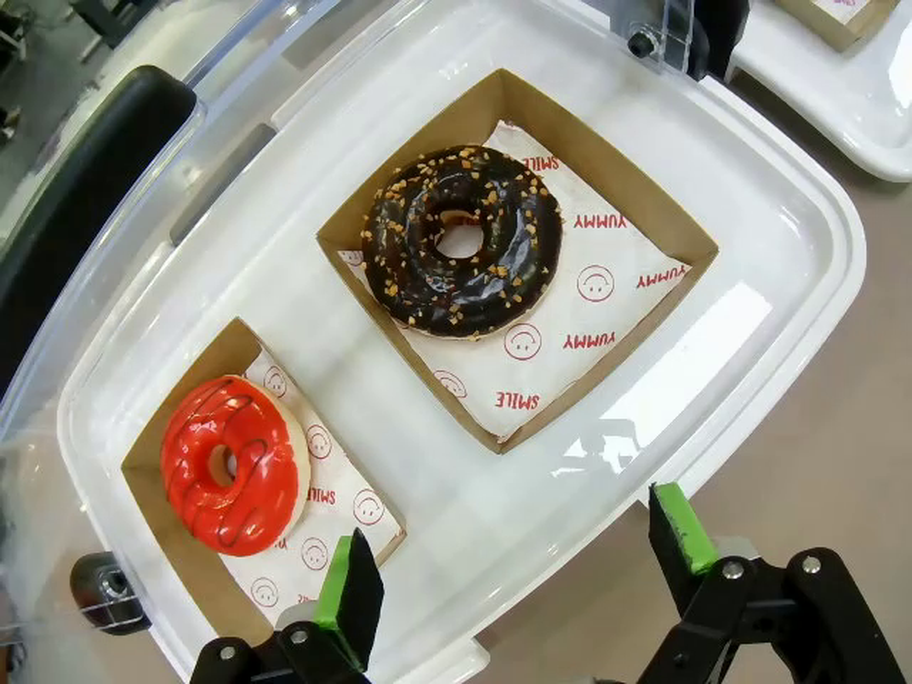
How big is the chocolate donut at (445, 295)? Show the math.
Real span ≈ 9.2 cm
Edges: (362, 241), (560, 241)
Span in the image = 560 - 362 = 198 px
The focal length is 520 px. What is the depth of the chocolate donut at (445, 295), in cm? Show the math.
Distance from the camera = focal length · real span / span in the image = 520 · 9.2 / 198 = 24.2 cm
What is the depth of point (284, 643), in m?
0.08
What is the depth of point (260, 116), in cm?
28.3
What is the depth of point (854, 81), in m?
0.21
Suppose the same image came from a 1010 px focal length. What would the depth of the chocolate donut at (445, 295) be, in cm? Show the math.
Distance from the camera = focal length · real span / span in the image = 1010 · 9.2 / 198 = 46.9 cm
